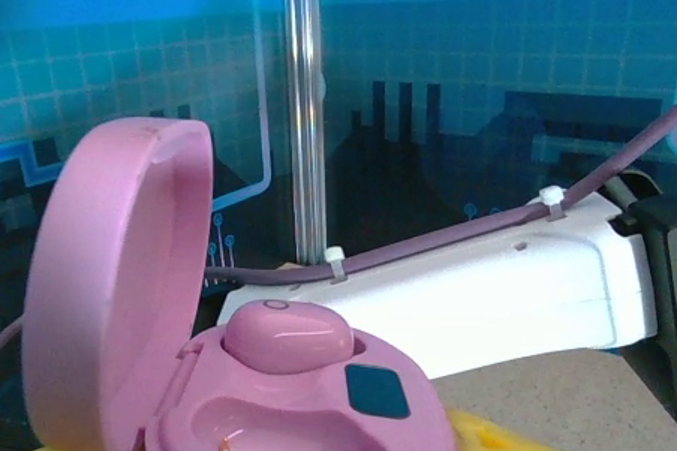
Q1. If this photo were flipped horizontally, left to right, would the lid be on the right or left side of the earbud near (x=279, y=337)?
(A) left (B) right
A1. B

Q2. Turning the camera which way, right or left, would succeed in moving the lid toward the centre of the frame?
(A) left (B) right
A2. A

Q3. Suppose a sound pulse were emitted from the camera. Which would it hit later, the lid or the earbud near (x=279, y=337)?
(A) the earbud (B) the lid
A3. A

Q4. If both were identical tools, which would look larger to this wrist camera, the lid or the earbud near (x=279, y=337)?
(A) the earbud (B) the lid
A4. B

